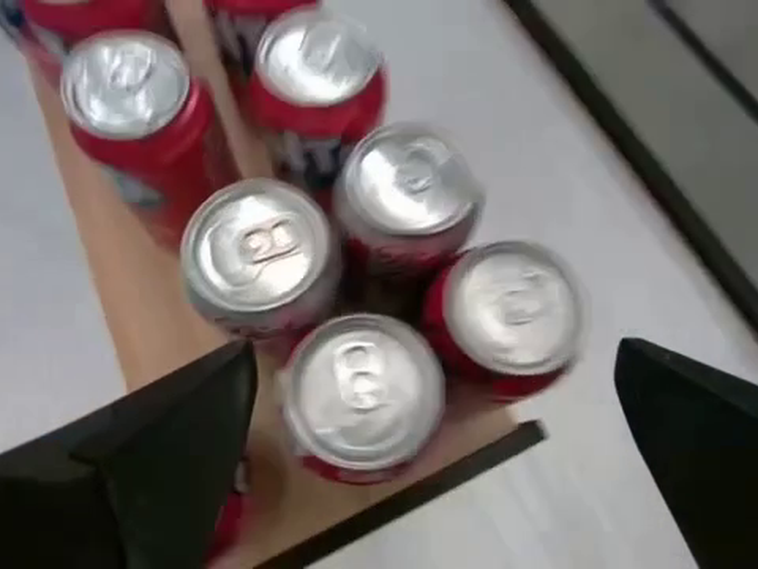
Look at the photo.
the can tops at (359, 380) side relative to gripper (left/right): left
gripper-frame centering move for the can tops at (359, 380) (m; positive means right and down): (-0.021, 0.039)
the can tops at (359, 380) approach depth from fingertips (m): 0.062
